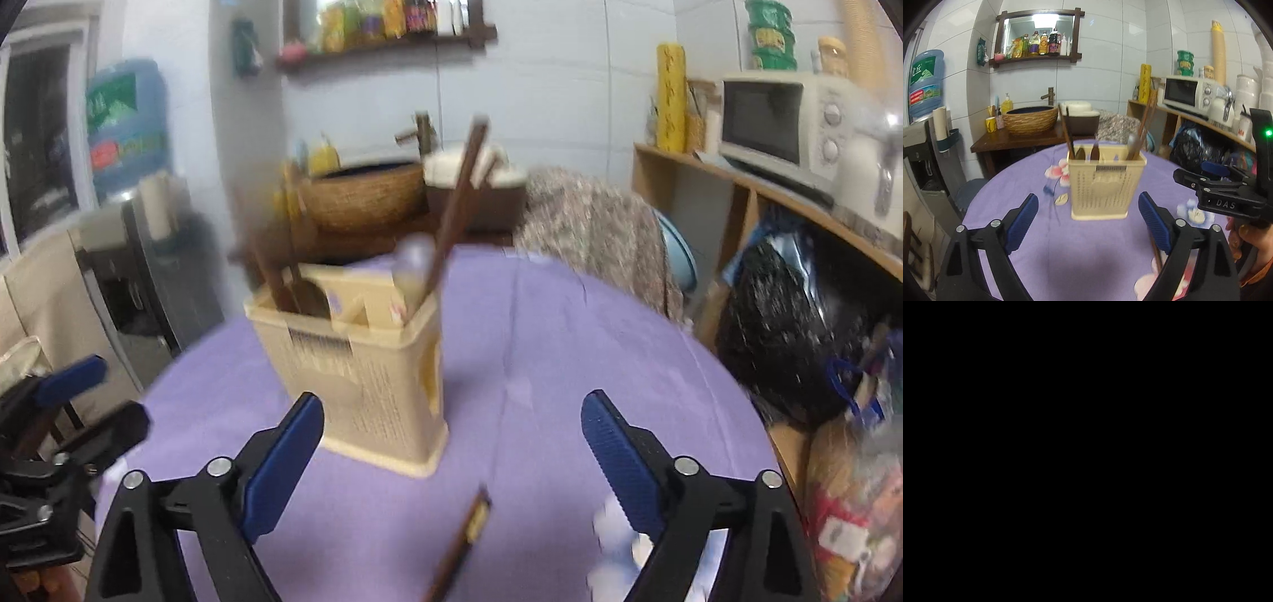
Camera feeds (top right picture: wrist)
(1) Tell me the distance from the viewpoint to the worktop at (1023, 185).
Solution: around 390 mm
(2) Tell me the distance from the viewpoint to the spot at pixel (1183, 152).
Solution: around 692 mm
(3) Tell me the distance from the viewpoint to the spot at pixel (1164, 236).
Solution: around 65 mm
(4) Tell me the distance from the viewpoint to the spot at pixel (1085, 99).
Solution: around 1192 mm
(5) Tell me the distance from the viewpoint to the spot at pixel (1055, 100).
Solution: around 1120 mm
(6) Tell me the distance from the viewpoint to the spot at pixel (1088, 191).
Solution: around 262 mm
